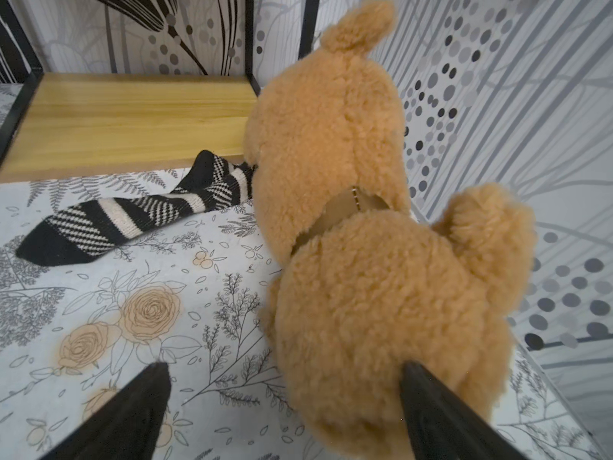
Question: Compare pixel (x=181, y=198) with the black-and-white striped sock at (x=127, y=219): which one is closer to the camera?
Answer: black-and-white striped sock at (x=127, y=219)

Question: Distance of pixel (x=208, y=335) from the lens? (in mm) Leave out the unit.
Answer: 177

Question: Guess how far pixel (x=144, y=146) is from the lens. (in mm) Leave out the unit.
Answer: 272

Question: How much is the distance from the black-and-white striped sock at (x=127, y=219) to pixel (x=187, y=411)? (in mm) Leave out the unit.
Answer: 135

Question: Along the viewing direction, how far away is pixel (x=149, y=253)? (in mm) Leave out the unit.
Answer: 205

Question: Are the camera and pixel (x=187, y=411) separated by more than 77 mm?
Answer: Yes.

